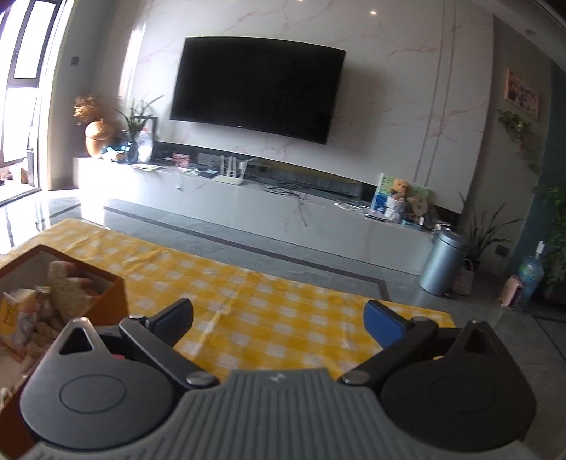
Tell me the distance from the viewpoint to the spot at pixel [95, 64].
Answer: 168.7 cm
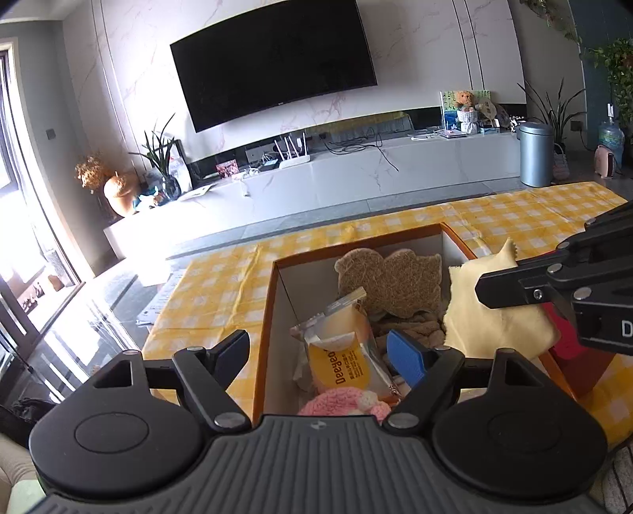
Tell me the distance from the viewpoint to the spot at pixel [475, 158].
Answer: 155.2 cm
